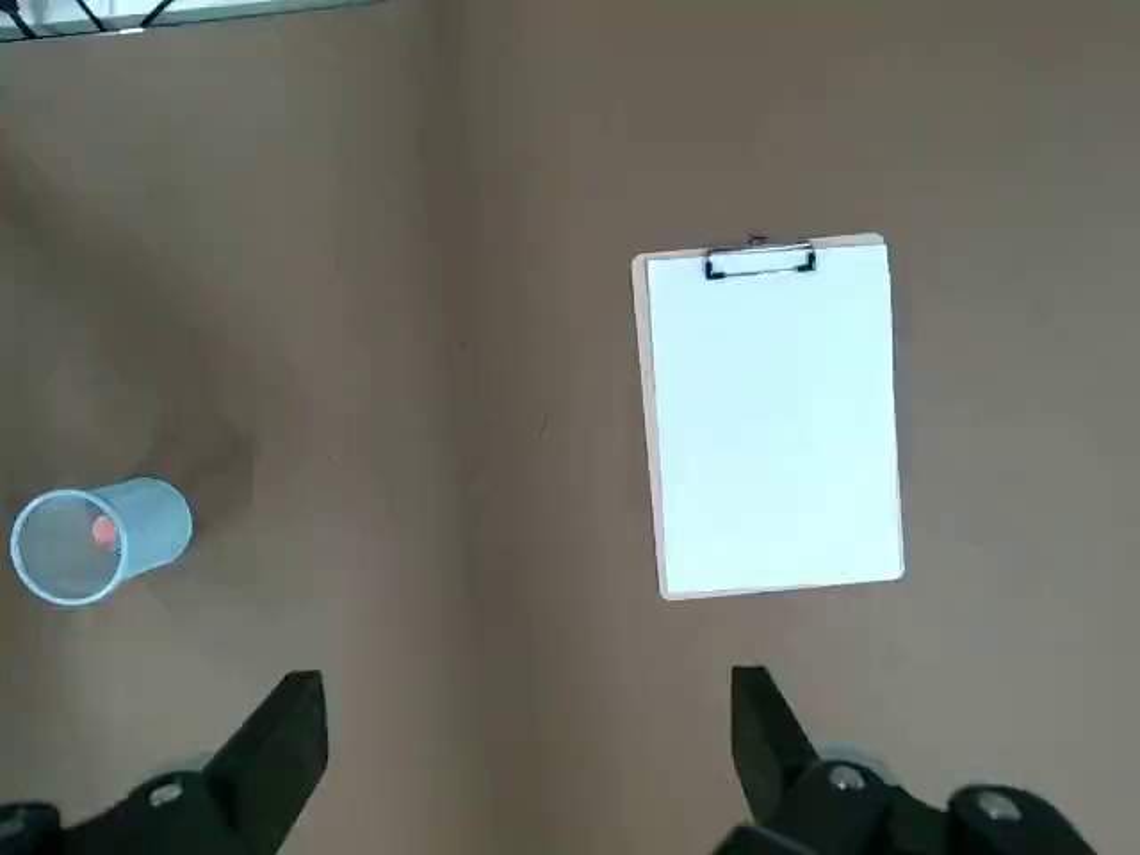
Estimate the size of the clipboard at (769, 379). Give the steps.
Real span ≈ 31.4 cm
Endpoints: (758, 238), (787, 588)
Span in the image = √((787 - 758)² + (588 - 238)²) = 351 px
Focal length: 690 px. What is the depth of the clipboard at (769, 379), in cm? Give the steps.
Distance = focal length · real span / span in the image = 690 · 31.4 / 351 = 61.7 cm
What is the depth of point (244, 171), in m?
0.602
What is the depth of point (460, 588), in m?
0.624
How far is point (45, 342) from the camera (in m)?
0.611
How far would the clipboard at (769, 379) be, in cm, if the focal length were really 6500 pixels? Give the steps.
Distance = focal length · real span / span in the image = 6500 · 31.4 / 351 = 581.5 cm
